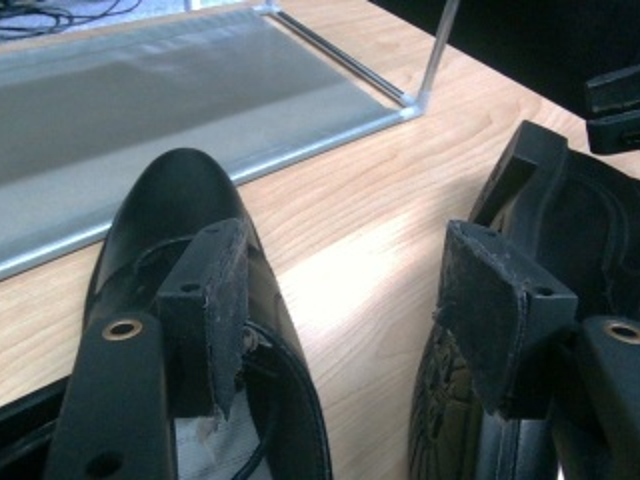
[request] Identify whichever of the point at <189, 361> and the point at <373, 145> lies farther from the camera.
[reply] point at <373, 145>
[request] Quick one: depth of the point at <1, 323>? Answer in millimetres. Leave out the unit.
[reply] 235
[request] how far away is the point at <415, 127> from the camera in this shot
Answer in millimetres. Leave out the unit.
[reply] 414
[request] Need depth of the point at <495, 151> from the camera. Answer in millimetres. Leave out the unit.
[reply] 405
